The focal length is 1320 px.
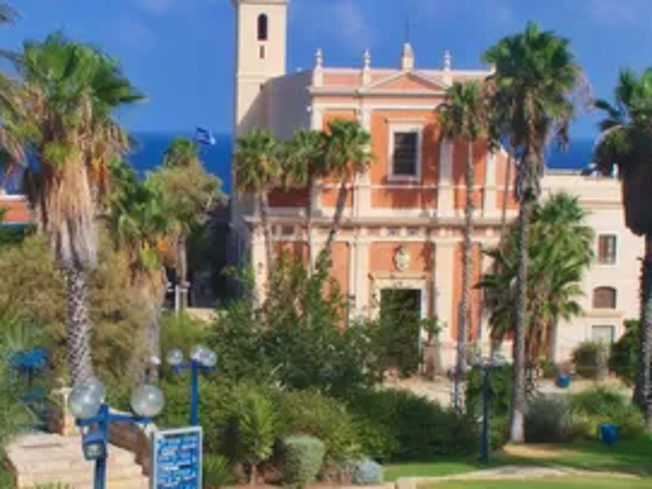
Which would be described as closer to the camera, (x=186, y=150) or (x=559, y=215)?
(x=559, y=215)

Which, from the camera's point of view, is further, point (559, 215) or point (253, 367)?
point (559, 215)

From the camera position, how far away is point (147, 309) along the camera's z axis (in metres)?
29.1

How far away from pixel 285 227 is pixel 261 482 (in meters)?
26.9

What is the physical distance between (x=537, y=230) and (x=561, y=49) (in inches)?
341

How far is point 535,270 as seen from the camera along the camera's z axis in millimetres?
36894

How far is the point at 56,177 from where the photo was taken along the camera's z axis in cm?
2114

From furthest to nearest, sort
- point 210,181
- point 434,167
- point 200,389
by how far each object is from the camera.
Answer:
point 210,181 → point 434,167 → point 200,389

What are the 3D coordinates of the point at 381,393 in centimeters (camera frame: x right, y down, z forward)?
(107, 292, 2622)

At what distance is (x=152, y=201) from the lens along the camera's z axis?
30742 millimetres

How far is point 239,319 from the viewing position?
1042 inches

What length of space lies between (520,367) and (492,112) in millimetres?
6088

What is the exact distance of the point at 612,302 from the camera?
162ft

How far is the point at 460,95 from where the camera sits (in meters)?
44.3

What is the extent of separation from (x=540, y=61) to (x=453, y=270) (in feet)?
59.6

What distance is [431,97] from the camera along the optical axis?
4786 cm

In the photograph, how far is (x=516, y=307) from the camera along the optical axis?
3433 centimetres

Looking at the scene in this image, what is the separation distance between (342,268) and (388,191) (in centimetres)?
320

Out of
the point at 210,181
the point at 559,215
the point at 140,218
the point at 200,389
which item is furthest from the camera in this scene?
the point at 210,181

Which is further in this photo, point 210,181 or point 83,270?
point 210,181

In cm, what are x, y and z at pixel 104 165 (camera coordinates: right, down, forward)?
(-371, -134, 2205)

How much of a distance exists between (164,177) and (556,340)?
16.1 meters

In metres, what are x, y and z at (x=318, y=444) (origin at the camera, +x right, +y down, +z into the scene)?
(-0.12, 3.17, 21.17)
